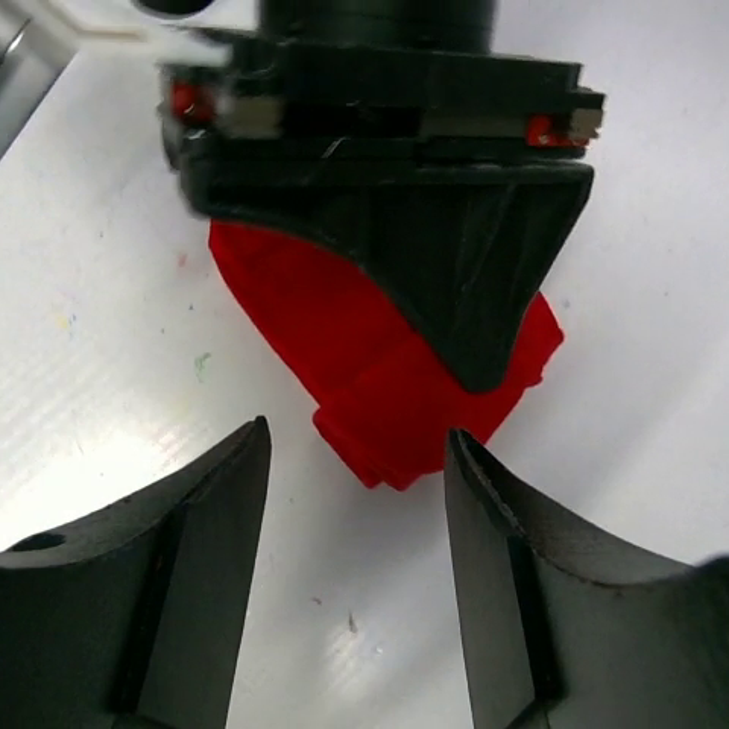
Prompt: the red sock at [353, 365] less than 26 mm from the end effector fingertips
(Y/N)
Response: N

